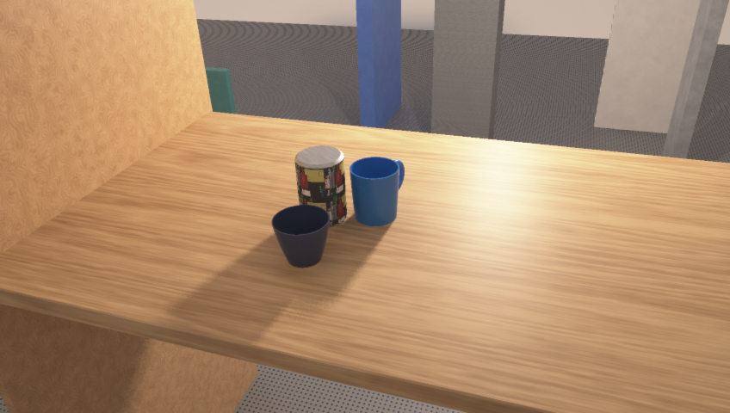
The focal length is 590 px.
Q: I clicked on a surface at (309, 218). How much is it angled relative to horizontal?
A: Around 78 degrees.
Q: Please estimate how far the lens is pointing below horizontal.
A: Around 31 degrees.
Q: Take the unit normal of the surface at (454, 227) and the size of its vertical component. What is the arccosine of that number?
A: Around 0 degrees.
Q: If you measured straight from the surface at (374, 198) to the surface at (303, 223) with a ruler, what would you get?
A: Around 113 millimeters.
